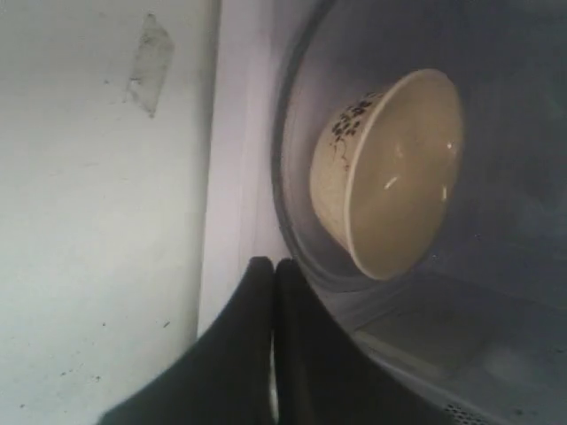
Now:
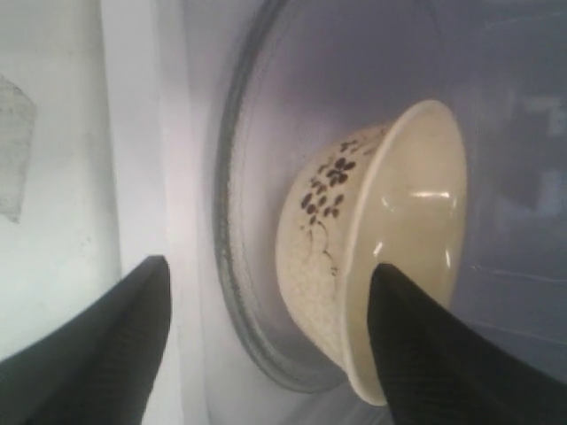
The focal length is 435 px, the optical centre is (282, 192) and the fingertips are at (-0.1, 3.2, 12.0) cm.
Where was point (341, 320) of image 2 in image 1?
[347, 197]
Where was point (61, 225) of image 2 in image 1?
[176, 126]
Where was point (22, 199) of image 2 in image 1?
[156, 104]
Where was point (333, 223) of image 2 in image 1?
[351, 139]
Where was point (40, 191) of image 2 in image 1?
[167, 101]
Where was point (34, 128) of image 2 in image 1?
[171, 60]
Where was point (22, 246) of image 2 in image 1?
[153, 133]
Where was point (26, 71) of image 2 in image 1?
[172, 23]
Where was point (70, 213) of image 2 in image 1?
[182, 120]
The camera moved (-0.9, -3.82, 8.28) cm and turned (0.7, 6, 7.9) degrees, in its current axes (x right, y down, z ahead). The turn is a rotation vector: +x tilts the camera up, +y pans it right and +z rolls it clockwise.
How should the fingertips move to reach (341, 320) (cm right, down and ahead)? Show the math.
In image 1: (347, 197)
Lens distortion: small
With the camera's turn undone = (347, 197) rotated by (-0.7, -6, -7.9) degrees = (302, 196)
Shift in y = 196 - 320 = -124 px
Pixels from centre = 196 - 192 = 4 px
Depth = (focal length × move down - pixels from centre × move ahead) / shift = (435 × (-3.82) - 4 × 8.28) / (-124) = (-1661.7 - 33.12) / (-124) = -1694.82 / (-124) = 13.7 cm
Right of the camera = (x - centre x) × depth / focal length = (341 - 282) × 13.7 / 435 = 1.9 cm
Down from the camera = (y - centre y) × depth / focal length = (320 - 192) × 13.7 / 435 = 4.0 cm
From the fingertips = (right, down, depth) - fingertips = (1.9, 4.0, 13.7) - (-0.1, 3.2, 12.0) = (2.0, 0.8, 1.7) cm
If I closed now, would that point be between the fingertips? maybe
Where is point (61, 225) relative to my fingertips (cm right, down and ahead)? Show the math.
In image 1: (176, 126)
Lens distortion: small
With the camera's turn undone = (176, 126) rotated by (-0.7, -6, -7.9) degrees = (119, 148)
Shift in y = 148 - 225 = -77 px
Pixels from centre = 148 - 192 = -44 px
Depth = (focal length × move down - pixels from centre × move ahead) / shift = (435 × (-3.82) - (-44) × 8.28) / (-77) = (-1661.7 - (-364.32)) / (-77) = -1297.38 / (-77) = 16.8 cm
Right of the camera = (x - centre x) × depth / focal length = (61 - 282) × 16.8 / 435 = -8.5 cm
Down from the camera = (y - centre y) × depth / focal length = (225 - 192) × 16.8 / 435 = 1.3 cm
From the fingertips = (right, down, depth) - fingertips = (-8.5, 1.3, 16.8) - (-0.1, 3.2, 12.0) = (-8.4, -1.9, 4.8) cm
If I closed now, would that point be between the fingertips? no
